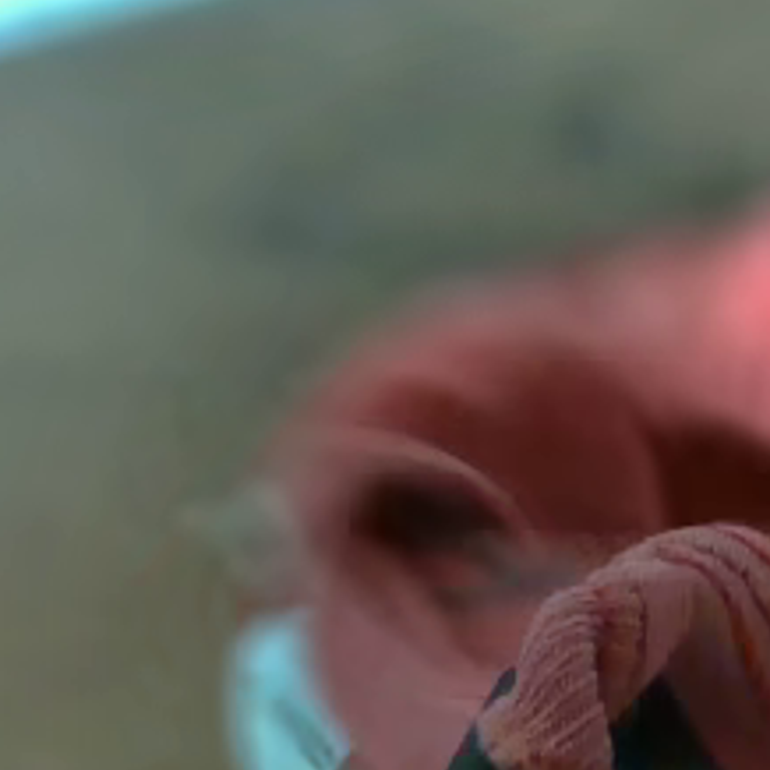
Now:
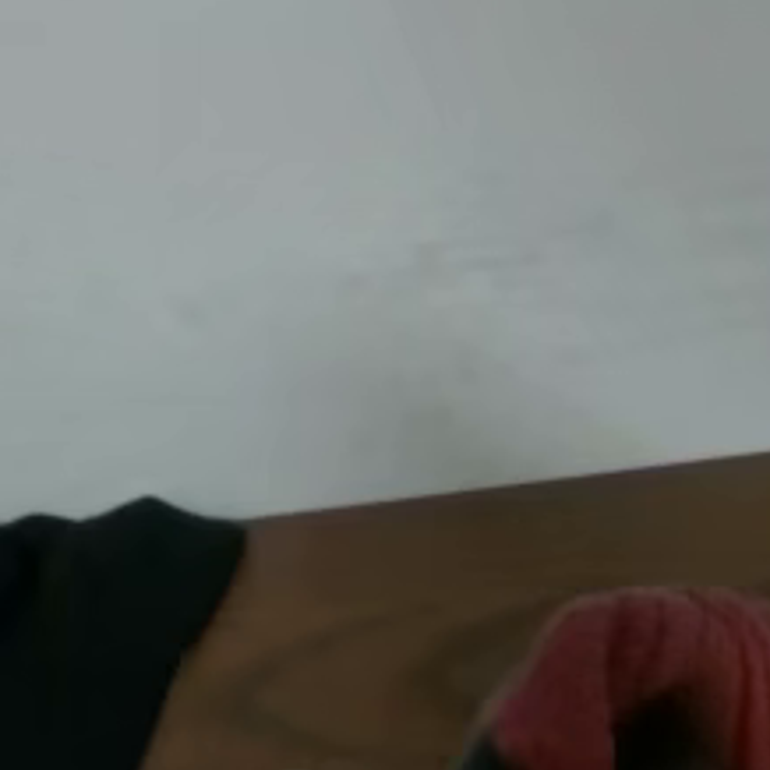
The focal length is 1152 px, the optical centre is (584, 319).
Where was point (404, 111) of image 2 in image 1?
out of view
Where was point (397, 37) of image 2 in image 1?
out of view
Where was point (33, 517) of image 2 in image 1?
out of view
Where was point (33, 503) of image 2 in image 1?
out of view
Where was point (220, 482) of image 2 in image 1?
out of view
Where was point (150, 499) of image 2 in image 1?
out of view
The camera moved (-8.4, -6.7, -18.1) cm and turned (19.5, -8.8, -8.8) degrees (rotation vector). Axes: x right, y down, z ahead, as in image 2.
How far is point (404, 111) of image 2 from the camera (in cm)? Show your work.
In image 1: out of view, so can't triangulate
Depth ~ 43.4 cm
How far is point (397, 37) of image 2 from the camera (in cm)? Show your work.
In image 1: out of view, so can't triangulate
Depth ~ 41.4 cm
